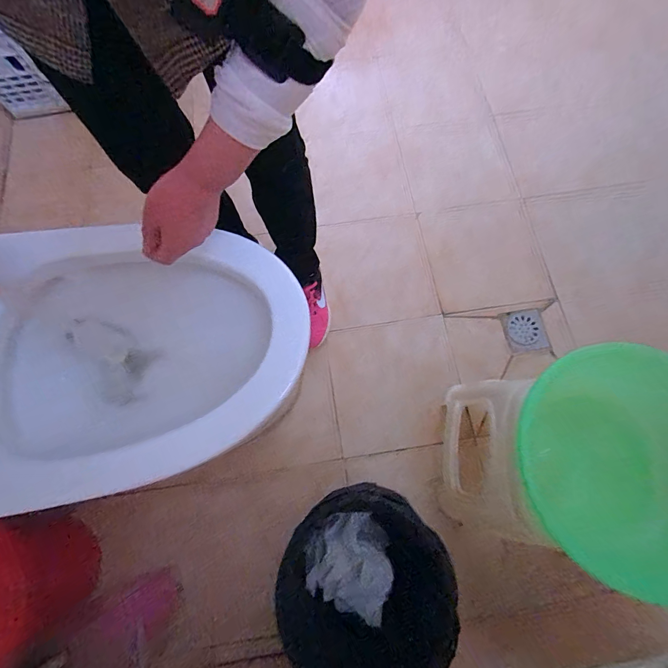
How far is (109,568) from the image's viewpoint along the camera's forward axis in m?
0.68

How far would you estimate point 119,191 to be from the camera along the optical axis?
3.313 ft

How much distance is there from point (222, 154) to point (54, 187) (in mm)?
1000

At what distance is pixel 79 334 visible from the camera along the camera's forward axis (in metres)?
0.55

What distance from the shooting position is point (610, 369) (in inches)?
20.58

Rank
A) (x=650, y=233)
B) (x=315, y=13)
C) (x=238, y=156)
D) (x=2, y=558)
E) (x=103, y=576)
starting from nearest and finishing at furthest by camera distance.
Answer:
(x=315, y=13) < (x=238, y=156) < (x=2, y=558) < (x=103, y=576) < (x=650, y=233)

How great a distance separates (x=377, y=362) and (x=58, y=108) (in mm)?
1259

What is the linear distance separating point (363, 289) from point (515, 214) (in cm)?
46.7

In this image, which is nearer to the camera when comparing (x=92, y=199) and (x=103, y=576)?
(x=103, y=576)

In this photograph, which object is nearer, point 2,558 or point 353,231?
point 2,558

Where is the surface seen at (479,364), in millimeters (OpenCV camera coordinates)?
(340, 73, 807)

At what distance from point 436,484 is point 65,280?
767 millimetres

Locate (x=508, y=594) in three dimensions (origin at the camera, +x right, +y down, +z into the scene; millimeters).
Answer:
(313, 468, 618)

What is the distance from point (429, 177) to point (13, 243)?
37.77 inches

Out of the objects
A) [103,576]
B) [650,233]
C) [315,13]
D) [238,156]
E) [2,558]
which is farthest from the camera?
[650,233]

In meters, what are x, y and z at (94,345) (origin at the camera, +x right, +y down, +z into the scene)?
(-0.389, 0.019, 0.560)

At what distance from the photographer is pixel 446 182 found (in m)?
1.00

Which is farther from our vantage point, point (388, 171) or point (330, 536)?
point (388, 171)

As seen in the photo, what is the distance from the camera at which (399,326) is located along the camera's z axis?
0.87m

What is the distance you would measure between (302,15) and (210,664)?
0.93 metres

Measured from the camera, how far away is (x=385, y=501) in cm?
54.1

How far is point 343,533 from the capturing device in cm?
60.7

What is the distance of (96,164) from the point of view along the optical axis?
1.01 metres
